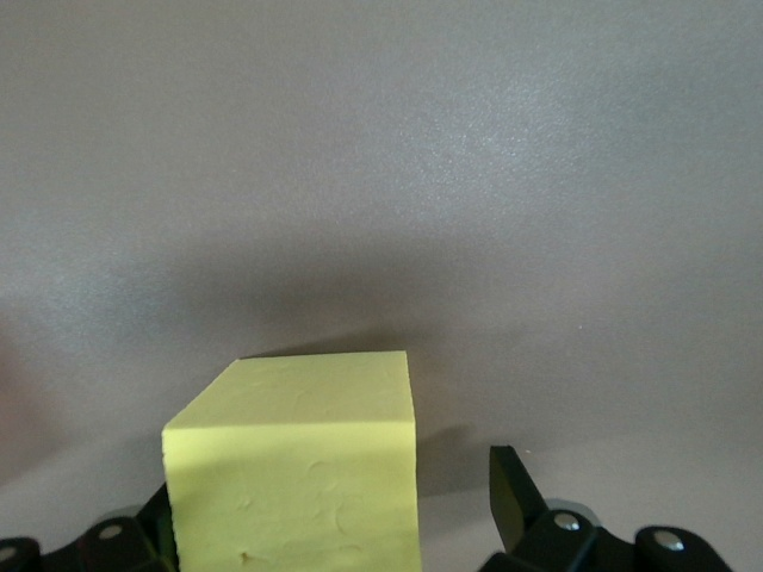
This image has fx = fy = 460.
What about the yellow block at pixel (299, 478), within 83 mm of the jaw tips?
yes
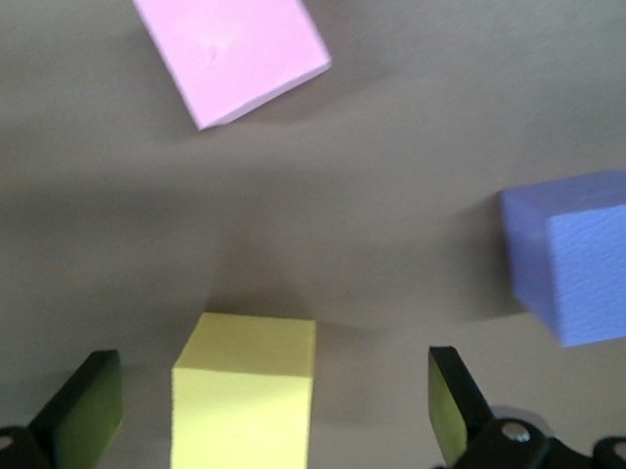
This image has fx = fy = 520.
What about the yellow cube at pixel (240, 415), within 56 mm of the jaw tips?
no
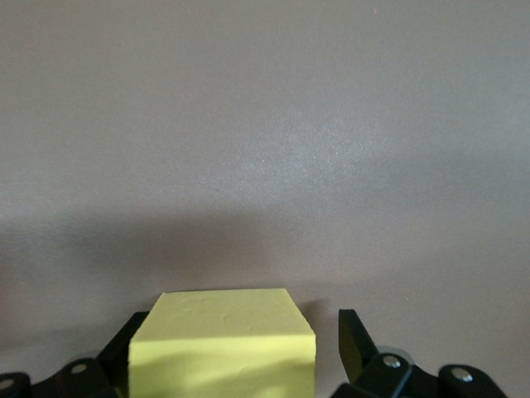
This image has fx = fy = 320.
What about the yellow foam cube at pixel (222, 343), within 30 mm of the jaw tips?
no
